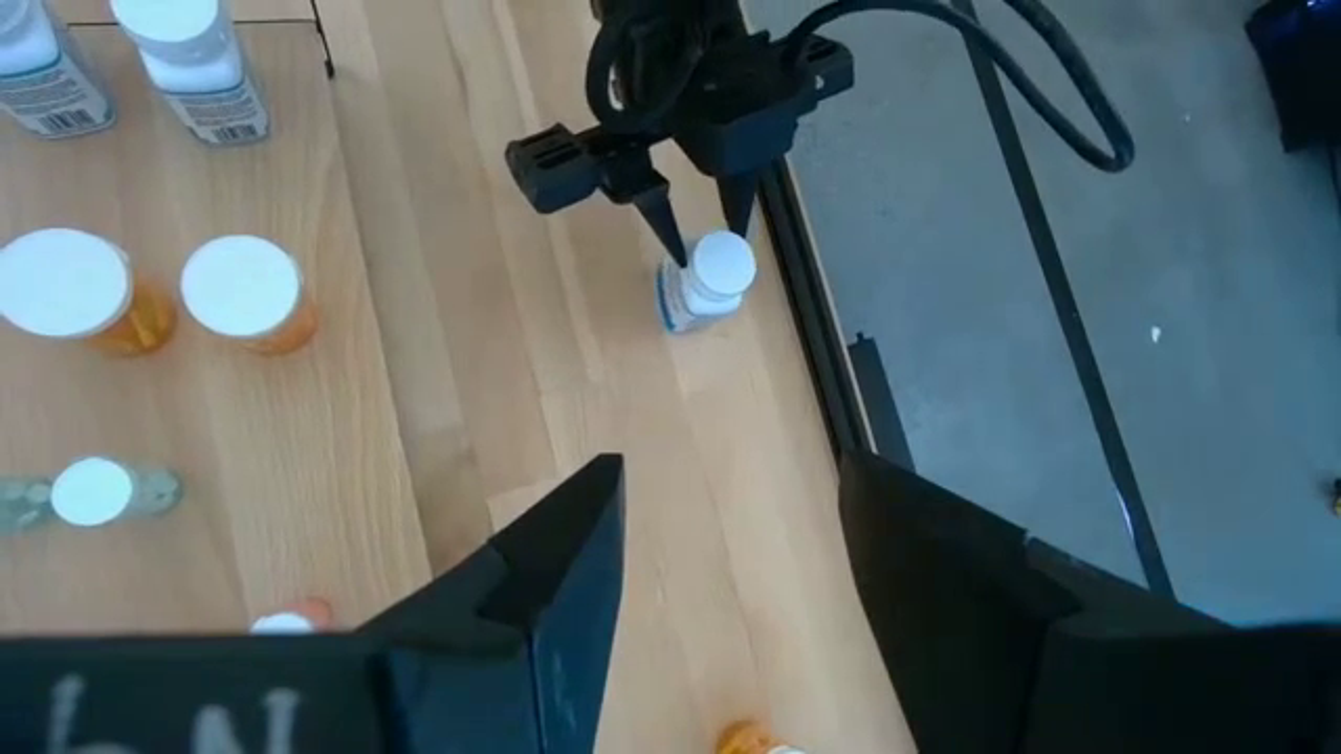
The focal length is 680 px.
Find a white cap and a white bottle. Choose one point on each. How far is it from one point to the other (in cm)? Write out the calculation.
White cap: pixel (68, 285), depth ≈ 27.0 cm
White bottle: pixel (179, 30), depth ≈ 28.1 cm
Difference in the image plane ≈ 11.5 cm
Depth difference = 28.1 - 27.0 = 1.1 cm
Distance = √(difference in the image plane² + depth difference²) = √(11.5² + 1.1²) = 11.6 cm
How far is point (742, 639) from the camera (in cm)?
44.8
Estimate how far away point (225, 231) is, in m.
0.350
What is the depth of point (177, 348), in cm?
33.5
